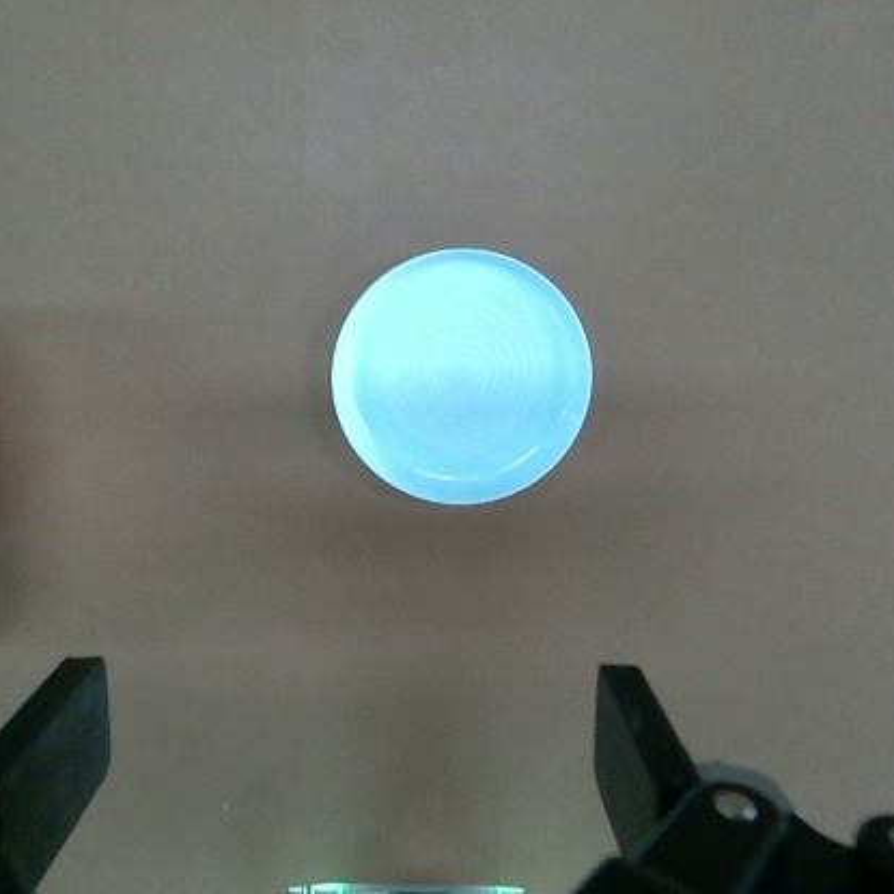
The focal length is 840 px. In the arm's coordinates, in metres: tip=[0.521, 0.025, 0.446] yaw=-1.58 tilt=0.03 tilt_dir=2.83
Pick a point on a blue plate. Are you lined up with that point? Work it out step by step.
Blue plate: pixel (459, 356)
Where the gripper would land: (400, 372)
Error right in the image ≈ 0.044 m
Error up in the image ≈ 0.011 m
Image right, in the arm's axes = (cos(yaw), sin(yaw)) = (cos(-1.58), sin(-1.58)) = (-0.009, -1.000)
Image up, in the arm's axes = (-sin(yaw), cos(yaw)) = (1.000, -0.009)
Move = error right · image right + error up · image up = 0.044 · (-0.009, -1.000) + 0.011 · (1.000, -0.009) = (0.011, -0.044) m
New position = tip + move = (0.521, 0.025) + (0.011, -0.044) = (0.532, -0.019) m
Length of the move = √(0.011² + (-0.044)²) = 0.045 m
Lined up (within 0.02 m)? 0.045 ≥ 0.02, so no
